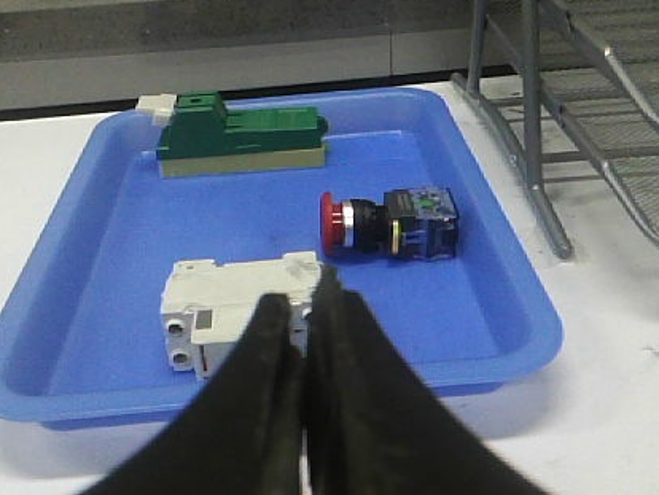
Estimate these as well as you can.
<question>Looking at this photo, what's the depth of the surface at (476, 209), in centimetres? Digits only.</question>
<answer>43.9</answer>
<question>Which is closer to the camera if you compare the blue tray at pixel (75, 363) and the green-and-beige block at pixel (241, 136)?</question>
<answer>blue tray</answer>
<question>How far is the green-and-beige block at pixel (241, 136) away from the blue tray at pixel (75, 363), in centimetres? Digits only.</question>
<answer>21.1</answer>
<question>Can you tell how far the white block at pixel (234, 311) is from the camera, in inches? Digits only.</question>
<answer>14.2</answer>
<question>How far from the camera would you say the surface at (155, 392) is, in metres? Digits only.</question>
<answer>0.330</answer>
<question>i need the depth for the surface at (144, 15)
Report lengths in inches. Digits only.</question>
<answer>24.9</answer>
